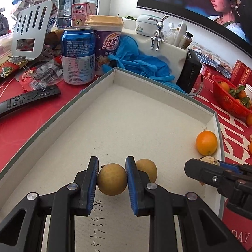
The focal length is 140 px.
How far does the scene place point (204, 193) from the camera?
13.7 centimetres

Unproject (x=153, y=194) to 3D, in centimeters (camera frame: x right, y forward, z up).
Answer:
(1.7, 7.1, -4.0)

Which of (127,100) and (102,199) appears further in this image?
(127,100)

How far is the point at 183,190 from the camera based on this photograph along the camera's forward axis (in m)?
0.137

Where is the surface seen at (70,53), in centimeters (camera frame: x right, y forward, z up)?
(-9.1, 19.0, 12.4)

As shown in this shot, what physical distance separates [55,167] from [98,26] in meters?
0.241

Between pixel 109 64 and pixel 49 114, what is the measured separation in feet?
0.515

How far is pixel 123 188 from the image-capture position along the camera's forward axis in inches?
3.95

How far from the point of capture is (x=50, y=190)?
109 mm

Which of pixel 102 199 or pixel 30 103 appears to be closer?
pixel 102 199

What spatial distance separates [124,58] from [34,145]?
9.51 inches

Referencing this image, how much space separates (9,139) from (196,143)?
26.9cm

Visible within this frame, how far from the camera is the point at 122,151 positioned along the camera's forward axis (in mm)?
159

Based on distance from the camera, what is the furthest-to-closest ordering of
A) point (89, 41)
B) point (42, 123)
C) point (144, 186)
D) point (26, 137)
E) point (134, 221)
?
point (89, 41) → point (42, 123) → point (26, 137) → point (134, 221) → point (144, 186)

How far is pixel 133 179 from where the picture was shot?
0.284ft

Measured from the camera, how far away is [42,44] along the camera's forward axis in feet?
0.607

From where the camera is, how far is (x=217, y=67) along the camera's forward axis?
1.176 meters

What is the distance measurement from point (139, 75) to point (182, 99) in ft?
0.285

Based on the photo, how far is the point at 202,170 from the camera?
10.5 centimetres

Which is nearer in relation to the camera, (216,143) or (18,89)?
(216,143)

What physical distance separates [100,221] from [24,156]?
97 mm

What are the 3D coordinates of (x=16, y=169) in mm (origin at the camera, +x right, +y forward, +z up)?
(-106, 96, -44)

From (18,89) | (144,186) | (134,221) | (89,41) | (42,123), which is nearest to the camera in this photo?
(144,186)
